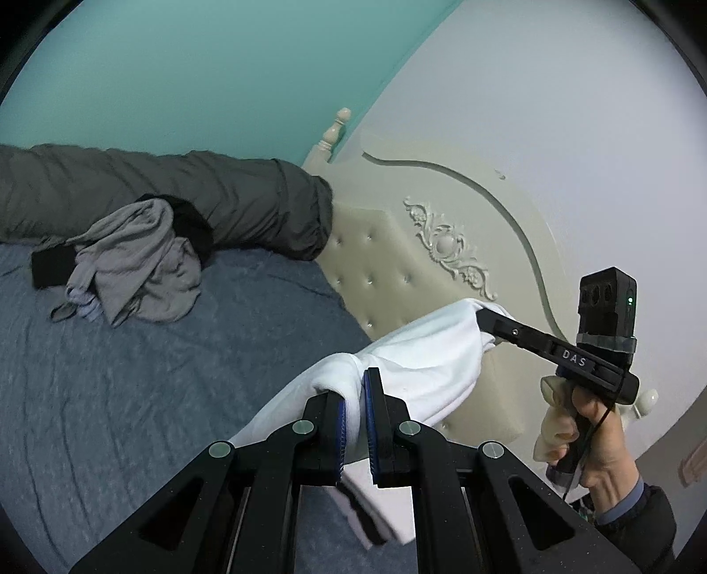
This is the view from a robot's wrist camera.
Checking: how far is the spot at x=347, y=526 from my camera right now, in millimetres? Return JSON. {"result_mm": 409}
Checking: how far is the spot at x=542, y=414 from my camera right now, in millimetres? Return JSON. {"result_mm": 524}
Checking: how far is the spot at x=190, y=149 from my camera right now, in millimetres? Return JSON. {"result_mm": 734}
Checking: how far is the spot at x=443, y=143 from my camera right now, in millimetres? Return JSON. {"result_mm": 725}
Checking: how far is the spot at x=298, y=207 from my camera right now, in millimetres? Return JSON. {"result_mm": 839}
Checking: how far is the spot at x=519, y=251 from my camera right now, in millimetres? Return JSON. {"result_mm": 559}
